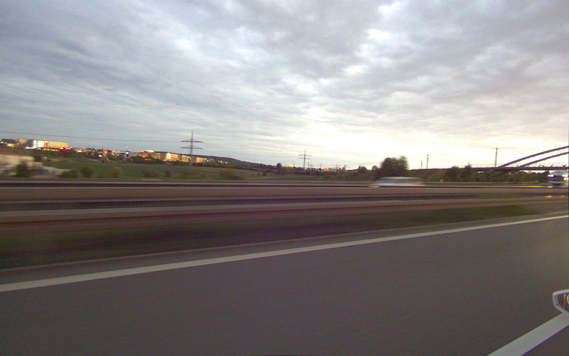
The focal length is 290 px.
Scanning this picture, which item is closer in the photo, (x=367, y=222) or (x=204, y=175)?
(x=367, y=222)

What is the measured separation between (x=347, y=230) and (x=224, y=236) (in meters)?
3.44

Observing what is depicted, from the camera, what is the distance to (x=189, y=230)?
647cm

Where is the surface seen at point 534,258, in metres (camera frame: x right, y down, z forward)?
(4.93, 1.50, 5.81)

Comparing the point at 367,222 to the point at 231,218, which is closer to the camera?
the point at 231,218

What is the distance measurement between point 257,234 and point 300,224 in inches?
66.9

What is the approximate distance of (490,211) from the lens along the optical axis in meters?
13.4

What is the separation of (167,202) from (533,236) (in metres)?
10.7

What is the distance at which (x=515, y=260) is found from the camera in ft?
18.7

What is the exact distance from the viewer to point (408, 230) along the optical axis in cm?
878

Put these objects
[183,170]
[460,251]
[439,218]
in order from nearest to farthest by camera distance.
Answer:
[460,251] < [439,218] < [183,170]

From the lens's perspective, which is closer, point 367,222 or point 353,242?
point 353,242

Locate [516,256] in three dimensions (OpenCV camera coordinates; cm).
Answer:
(473, 150, 601)

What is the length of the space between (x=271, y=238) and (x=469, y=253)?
429 centimetres

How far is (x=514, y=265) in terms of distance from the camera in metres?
5.28

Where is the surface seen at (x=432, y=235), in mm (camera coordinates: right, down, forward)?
(4056, 1474, 8127)

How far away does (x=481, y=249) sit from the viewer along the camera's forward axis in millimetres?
6504

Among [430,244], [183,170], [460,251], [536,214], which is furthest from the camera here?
[183,170]

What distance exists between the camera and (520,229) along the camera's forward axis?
9.46 meters

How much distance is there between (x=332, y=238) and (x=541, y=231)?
7112 millimetres

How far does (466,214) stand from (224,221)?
1049cm

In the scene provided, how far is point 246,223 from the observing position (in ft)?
23.4

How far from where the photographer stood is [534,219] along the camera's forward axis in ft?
40.3
